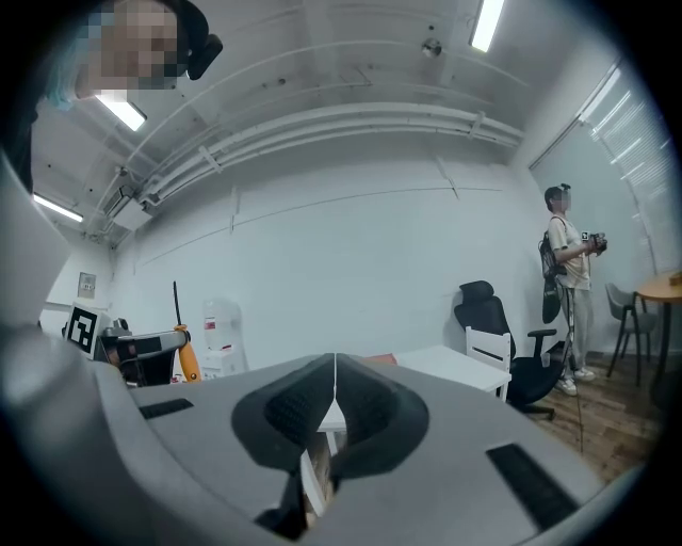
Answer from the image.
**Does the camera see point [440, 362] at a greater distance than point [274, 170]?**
No

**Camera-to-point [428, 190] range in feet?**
Approximately 4.7ft

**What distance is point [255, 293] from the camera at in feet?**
Approximately 4.5ft

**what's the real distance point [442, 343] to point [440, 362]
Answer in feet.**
Approximately 2.0ft

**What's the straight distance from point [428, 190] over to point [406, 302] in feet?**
Approximately 3.9ft

